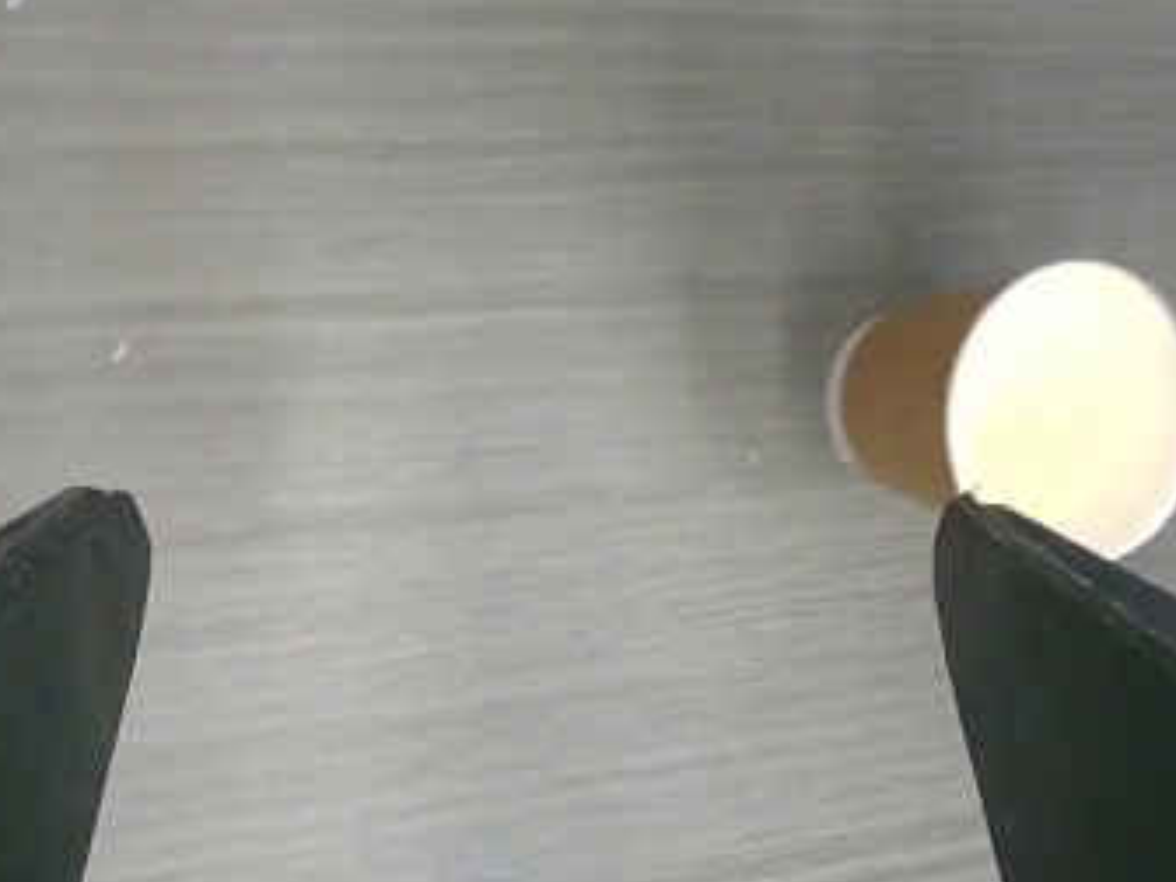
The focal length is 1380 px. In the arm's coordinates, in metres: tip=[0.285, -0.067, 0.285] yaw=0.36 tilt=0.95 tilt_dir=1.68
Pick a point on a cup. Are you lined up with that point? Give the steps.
Cup: at (1044, 400)
Where the gripper would land if lowered vertically: (246, 444)
Gap right in the image ≈ 0.212 m
Gap up in the image ≈ 0.013 m
Image right, in the arm's axes = (cos(yaw), sin(yaw)) = (cos(0.36), sin(0.36)) = (0.936, 0.352)
Image up, in the arm's axes = (-sin(yaw), cos(yaw)) = (-0.352, 0.936)
Move = gap right × image right + gap up × image up = 0.212 × (0.936, 0.352) + 0.013 × (-0.352, 0.936) = (0.194, 0.087) m
Goal = tip + move = (0.285, -0.067) + (0.194, 0.087) = (0.479, 0.020) m
Length of the move = √(0.194² + 0.087²) = 0.213 m
Lined up (within 0.02 m)? 0.213 ≥ 0.02, so no
